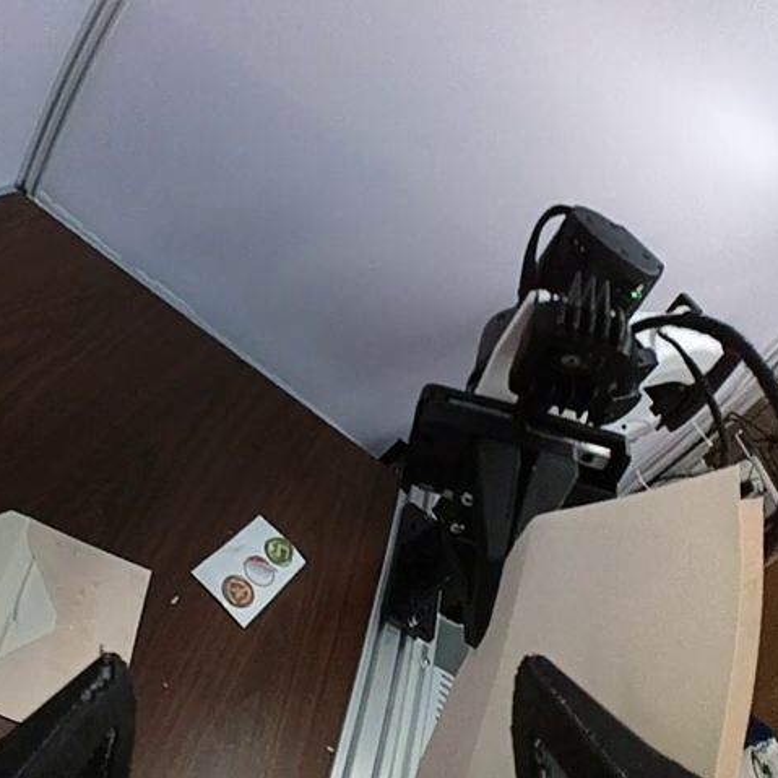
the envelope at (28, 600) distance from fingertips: 34.3 centimeters.
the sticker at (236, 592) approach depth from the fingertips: 29.4 centimeters.
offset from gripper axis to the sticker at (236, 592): Left by 7.8 centimeters and down by 25.7 centimeters.
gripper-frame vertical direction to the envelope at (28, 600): Down.
